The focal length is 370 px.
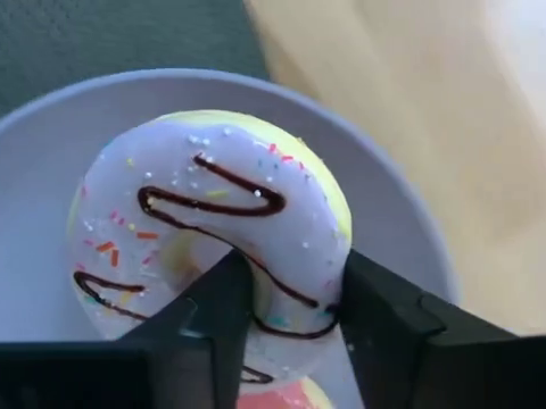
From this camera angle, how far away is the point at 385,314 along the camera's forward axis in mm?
72

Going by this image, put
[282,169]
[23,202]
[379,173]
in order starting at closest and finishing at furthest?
[282,169] → [23,202] → [379,173]

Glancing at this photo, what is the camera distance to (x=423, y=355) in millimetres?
59

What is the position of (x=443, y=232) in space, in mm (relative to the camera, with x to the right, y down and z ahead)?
(75, 12, 166)

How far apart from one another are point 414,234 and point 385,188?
24 mm

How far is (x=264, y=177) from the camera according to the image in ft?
0.26

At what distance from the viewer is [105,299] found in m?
0.09

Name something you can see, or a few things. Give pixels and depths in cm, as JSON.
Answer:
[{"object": "white sprinkled donut", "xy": [292, 289], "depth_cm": 8.7}, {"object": "white-iced sprinkled donut", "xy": [208, 227], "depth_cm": 8.4}]

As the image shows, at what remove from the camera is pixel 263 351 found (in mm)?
94

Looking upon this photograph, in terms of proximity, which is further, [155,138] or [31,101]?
[31,101]

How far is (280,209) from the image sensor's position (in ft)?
0.27

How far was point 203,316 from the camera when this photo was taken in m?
0.07

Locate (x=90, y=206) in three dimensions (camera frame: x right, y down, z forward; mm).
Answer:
(-43, 0, 86)

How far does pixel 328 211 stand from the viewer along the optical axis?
0.270 ft

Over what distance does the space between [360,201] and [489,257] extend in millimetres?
67

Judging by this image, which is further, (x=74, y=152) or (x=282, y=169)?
(x=74, y=152)

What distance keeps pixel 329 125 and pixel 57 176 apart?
0.11m

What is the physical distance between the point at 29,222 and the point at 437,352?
138mm
